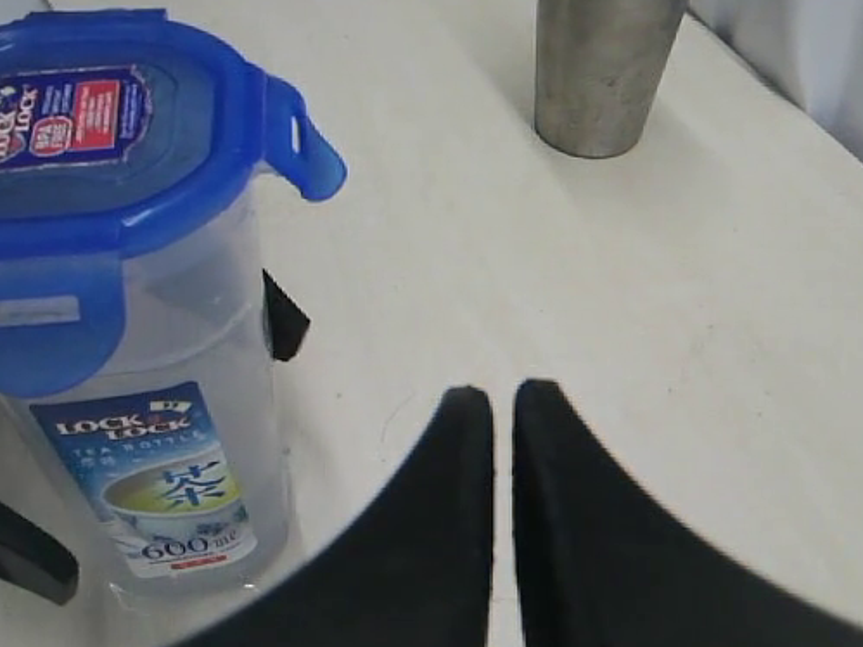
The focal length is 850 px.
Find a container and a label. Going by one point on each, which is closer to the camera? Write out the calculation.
Container: at (92, 144), depth ≈ 18.0 cm
Label: at (142, 454), depth ≈ 22.2 cm
Depths: 18.0 < 22.2
Closer: container
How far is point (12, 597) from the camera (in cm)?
28.6
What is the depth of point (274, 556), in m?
0.296
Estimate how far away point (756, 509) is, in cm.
32.4
